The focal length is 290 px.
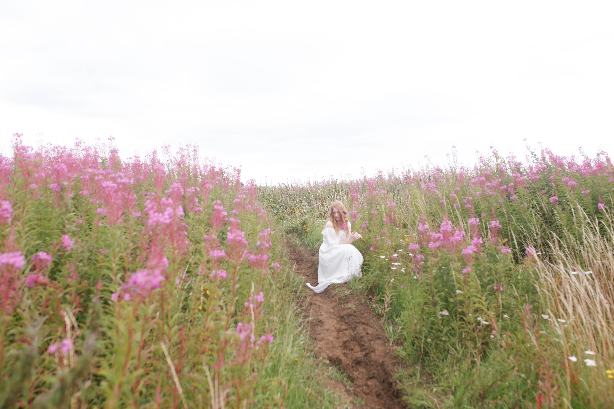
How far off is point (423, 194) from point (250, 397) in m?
8.86

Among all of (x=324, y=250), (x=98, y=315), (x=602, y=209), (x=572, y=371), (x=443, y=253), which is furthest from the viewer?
(x=324, y=250)

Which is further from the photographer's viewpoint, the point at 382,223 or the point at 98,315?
the point at 382,223

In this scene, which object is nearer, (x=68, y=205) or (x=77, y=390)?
(x=77, y=390)

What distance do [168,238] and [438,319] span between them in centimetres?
321

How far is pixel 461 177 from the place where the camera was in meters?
8.35

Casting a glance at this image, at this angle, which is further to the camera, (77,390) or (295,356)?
(295,356)

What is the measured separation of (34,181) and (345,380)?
164 inches

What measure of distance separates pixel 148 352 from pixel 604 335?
446cm

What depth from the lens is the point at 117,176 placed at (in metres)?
3.92

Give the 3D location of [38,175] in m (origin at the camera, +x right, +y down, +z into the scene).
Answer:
(-3.08, -0.33, 3.37)

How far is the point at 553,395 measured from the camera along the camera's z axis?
2.32 metres

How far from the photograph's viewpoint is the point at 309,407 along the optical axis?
9.37 ft

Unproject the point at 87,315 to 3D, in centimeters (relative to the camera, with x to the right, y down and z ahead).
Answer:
(-166, 84, 222)

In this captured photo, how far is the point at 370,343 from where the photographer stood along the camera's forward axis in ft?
13.4

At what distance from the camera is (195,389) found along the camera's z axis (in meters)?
2.02

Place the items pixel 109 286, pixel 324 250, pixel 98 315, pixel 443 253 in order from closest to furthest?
pixel 98 315 → pixel 109 286 → pixel 443 253 → pixel 324 250

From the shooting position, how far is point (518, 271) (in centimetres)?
418

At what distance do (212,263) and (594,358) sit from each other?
3.78 meters

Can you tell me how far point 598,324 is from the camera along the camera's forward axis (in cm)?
318

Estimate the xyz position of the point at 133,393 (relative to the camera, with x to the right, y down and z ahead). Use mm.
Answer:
(-1148, 1254, 1944)

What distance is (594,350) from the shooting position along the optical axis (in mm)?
2908

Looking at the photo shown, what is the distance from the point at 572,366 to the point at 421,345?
4.61ft
